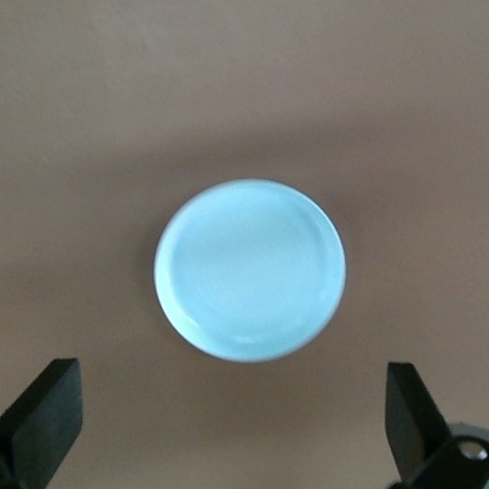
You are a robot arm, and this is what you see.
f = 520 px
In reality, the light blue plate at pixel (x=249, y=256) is 184 millimeters wide.
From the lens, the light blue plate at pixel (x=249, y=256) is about 521 millimeters away.
